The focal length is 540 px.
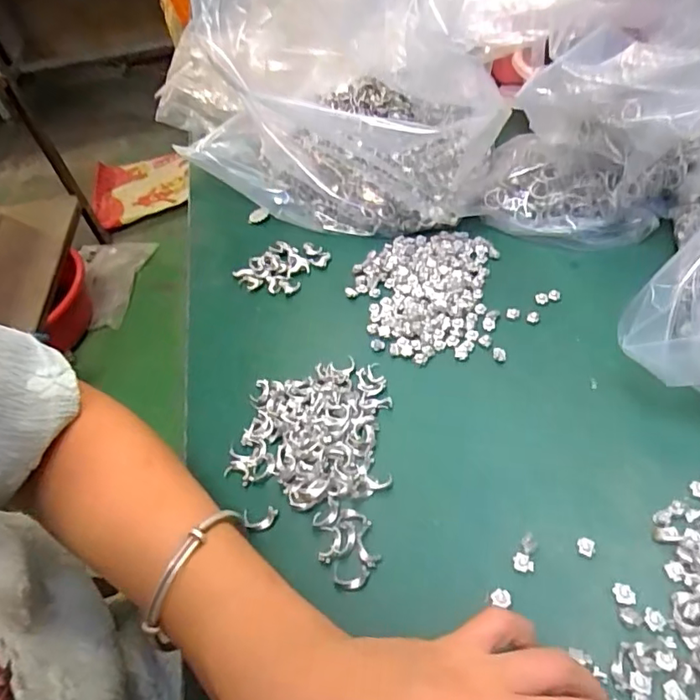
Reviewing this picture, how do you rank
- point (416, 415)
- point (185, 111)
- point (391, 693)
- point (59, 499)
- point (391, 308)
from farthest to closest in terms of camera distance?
point (185, 111), point (391, 308), point (416, 415), point (59, 499), point (391, 693)

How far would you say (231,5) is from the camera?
18.33 inches

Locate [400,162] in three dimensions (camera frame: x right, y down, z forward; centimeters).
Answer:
(4.8, -17.8, 49.7)

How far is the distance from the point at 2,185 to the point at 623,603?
236.5cm

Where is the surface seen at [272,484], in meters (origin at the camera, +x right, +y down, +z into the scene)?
(-0.047, 0.081, 0.348)

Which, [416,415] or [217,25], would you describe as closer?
[416,415]

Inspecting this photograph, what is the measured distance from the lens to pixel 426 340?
40.5 centimetres

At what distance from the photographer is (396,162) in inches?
19.54

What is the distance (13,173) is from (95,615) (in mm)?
2253

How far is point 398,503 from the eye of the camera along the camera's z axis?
0.34m

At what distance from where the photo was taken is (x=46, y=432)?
0.29 metres

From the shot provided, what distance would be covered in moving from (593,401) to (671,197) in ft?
0.73

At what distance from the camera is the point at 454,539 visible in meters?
0.32

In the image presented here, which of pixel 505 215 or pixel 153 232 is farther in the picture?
pixel 153 232

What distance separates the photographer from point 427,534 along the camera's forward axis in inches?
12.76

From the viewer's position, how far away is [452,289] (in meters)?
0.43

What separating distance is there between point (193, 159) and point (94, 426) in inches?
13.19

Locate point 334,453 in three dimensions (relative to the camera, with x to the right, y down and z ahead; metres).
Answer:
(-0.010, 0.064, 0.354)

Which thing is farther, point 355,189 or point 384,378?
point 355,189

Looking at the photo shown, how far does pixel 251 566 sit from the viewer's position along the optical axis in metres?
0.27

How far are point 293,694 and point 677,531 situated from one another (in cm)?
21.3

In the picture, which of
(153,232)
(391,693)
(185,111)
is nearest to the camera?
(391,693)

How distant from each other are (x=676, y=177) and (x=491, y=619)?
39.5 centimetres
